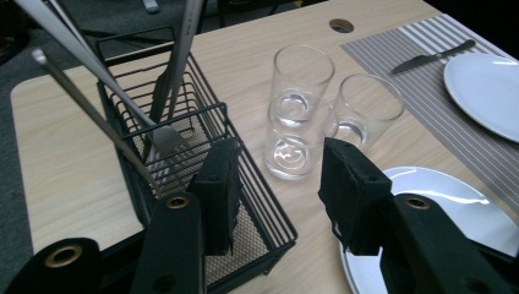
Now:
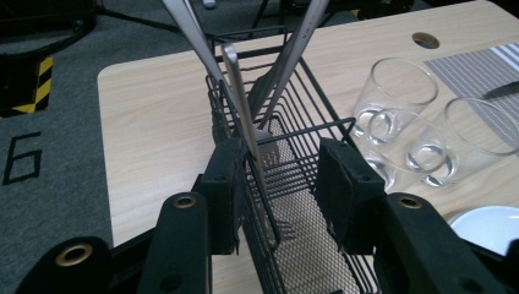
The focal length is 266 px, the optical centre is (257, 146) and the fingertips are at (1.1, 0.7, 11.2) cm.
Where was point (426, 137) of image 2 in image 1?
[333, 114]
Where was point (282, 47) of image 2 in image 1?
[172, 45]
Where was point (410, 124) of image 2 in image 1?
[319, 104]
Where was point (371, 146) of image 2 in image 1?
[289, 129]
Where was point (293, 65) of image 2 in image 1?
[183, 62]
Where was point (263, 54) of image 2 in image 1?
[155, 54]
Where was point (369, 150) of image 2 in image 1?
[285, 132]
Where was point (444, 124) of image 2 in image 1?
[342, 100]
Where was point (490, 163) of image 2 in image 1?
[383, 130]
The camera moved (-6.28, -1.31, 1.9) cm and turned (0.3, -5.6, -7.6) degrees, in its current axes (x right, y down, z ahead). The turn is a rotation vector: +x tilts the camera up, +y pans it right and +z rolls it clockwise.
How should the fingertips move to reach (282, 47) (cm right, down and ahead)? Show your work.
Match in image 1: (172, 45)
Lens distortion: small
Without the rotation = (172, 45) rotated by (-0.3, 5.6, 7.6) degrees = (213, 41)
Parallax in x = 213 − 282 = -69 px
Pixels from centre = 213 − 257 = -44 px
Depth = (focal length × move right − pixels from centre × move ahead) / parallax = (266 × (-6.28) − (-44) × 1.9) / (-69) = (-1670.48 − (-83.6)) / (-69) = -1586.88 / (-69) = 23.0 cm
Right of the camera = (x − centre x) × depth / focal length = (282 − 257) × 23.0 / 266 = 2.2 cm
Down from the camera = (y − centre y) × depth / focal length = (47 − 146) × 23.0 / 266 = -8.6 cm
From the fingertips = (right, down, depth) − fingertips = (2.2, -8.6, 23.0) − (1.1, 0.7, 11.2) = (1.1, -9.3, 11.8) cm
Is that point where the fingertips would close? no
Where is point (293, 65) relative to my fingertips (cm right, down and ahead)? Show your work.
Match in image 1: (183, 62)
Lens distortion: small
Without the rotation = (183, 62) rotated by (-0.3, 5.6, 7.6) degrees = (222, 58)
Parallax in x = 222 − 293 = -71 px
Pixels from centre = 222 − 257 = -35 px
Depth = (focal length × move right − pixels from centre × move ahead) / parallax = (266 × (-6.28) − (-35) × 1.9) / (-71) = (-1670.48 − (-66.5)) / (-71) = -1603.98 / (-71) = 22.6 cm
Right of the camera = (x − centre x) × depth / focal length = (293 − 257) × 22.6 / 266 = 3.1 cm
Down from the camera = (y − centre y) × depth / focal length = (65 − 146) × 22.6 / 266 = -6.9 cm
From the fingertips = (right, down, depth) − fingertips = (3.1, -6.9, 22.6) − (1.1, 0.7, 11.2) = (2.0, -7.6, 11.4) cm
Is that point where the fingertips would close? no
